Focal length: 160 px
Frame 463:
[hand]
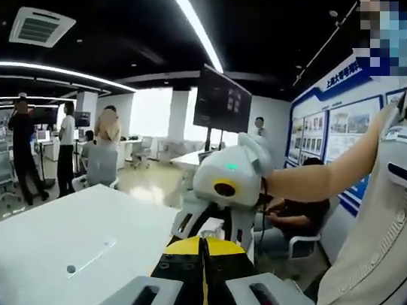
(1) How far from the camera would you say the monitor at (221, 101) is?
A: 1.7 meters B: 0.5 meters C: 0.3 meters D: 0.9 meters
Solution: D: 0.9 meters
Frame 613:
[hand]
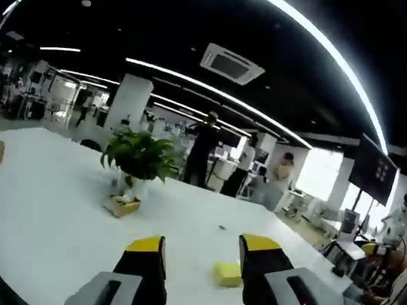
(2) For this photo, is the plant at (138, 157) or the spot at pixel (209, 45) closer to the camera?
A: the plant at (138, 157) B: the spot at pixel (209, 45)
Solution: A: the plant at (138, 157)
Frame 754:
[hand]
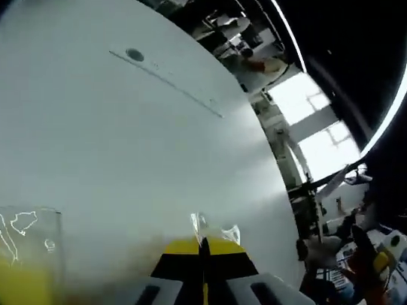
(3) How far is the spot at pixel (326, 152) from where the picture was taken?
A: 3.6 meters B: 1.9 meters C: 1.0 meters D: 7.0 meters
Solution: A: 3.6 meters
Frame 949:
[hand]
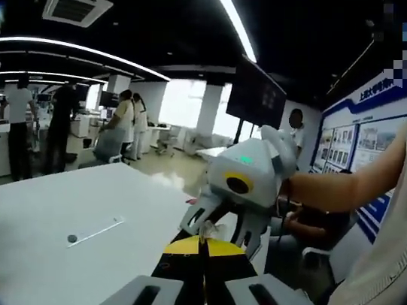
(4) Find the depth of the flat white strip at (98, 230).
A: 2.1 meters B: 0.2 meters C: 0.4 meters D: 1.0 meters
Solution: C: 0.4 meters
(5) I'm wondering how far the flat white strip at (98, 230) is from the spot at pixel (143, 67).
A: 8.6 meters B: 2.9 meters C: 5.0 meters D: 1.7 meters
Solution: C: 5.0 meters
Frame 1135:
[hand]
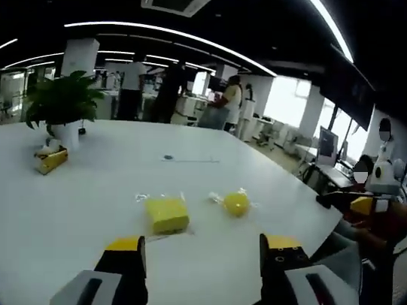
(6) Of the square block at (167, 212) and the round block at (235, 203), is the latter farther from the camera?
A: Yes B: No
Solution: A: Yes
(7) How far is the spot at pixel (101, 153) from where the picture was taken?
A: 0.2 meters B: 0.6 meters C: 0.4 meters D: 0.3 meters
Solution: B: 0.6 meters
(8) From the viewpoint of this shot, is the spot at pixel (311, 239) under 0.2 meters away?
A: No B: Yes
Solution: A: No
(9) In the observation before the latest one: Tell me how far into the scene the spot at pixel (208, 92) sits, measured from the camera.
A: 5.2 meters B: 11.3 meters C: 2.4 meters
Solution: A: 5.2 meters
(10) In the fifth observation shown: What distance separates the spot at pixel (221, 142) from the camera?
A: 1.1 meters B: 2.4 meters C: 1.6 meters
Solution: A: 1.1 meters
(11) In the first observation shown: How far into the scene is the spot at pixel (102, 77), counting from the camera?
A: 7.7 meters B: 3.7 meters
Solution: B: 3.7 meters
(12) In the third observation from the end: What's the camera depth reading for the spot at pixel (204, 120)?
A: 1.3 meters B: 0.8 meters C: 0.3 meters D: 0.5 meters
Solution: C: 0.3 meters
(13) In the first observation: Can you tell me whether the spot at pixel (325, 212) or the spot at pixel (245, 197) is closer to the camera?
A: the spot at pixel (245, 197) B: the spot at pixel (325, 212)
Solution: A: the spot at pixel (245, 197)
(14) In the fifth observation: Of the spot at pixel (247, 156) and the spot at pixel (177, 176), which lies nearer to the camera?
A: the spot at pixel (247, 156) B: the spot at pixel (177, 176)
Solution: B: the spot at pixel (177, 176)
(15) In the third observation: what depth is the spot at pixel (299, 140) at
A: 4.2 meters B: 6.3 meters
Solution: A: 4.2 meters
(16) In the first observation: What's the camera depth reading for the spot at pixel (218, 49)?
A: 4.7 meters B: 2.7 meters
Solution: B: 2.7 meters
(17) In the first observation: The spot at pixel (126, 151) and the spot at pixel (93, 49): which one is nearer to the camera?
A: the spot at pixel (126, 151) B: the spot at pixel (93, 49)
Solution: B: the spot at pixel (93, 49)
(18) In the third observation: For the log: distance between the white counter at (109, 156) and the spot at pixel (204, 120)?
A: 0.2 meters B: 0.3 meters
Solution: A: 0.2 meters
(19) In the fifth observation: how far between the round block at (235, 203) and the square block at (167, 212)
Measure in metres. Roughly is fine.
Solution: 0.2 meters.
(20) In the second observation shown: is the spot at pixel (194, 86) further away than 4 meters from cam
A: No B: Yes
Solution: B: Yes
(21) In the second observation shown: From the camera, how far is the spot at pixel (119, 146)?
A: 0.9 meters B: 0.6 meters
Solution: B: 0.6 meters
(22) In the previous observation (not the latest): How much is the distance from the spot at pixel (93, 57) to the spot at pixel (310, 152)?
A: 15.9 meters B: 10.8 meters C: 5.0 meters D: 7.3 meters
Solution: D: 7.3 meters
